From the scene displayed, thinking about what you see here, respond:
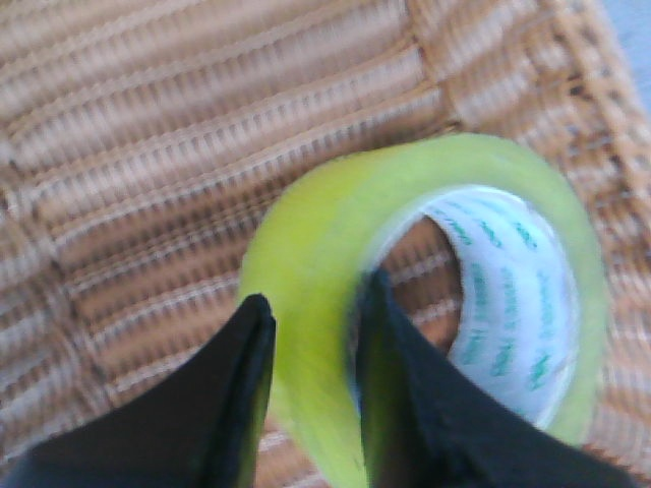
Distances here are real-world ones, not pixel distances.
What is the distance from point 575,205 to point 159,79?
0.503ft

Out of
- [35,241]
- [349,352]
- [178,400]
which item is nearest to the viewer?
[178,400]

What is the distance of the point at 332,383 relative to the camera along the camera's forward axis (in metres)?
0.12

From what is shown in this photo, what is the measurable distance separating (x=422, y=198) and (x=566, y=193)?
0.179 feet

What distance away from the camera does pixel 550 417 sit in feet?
0.50

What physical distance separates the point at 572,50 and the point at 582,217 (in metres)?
0.06

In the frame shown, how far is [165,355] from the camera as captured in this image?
19.3 cm

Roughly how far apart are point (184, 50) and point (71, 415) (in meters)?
0.14

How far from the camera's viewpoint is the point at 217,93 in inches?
7.60

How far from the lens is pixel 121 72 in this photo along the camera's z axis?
0.19m

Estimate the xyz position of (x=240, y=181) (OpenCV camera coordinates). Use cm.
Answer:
(-3.3, -1.6, 19.4)

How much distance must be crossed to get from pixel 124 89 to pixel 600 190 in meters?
0.18

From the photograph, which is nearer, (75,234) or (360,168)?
(360,168)

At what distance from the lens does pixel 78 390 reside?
18.7 cm

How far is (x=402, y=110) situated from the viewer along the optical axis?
20.2 centimetres

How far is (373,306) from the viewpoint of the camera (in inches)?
4.40

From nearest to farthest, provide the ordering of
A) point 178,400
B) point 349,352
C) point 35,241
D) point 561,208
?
point 178,400, point 349,352, point 561,208, point 35,241

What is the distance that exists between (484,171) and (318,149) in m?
0.07

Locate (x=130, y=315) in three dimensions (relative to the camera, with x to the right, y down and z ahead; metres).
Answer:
(-0.075, 0.036, 0.193)

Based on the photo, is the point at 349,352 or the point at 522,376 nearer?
the point at 349,352

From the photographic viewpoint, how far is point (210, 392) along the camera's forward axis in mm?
72

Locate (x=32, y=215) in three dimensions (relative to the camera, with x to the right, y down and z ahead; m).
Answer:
(-0.111, -0.002, 0.189)

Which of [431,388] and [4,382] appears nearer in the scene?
[431,388]
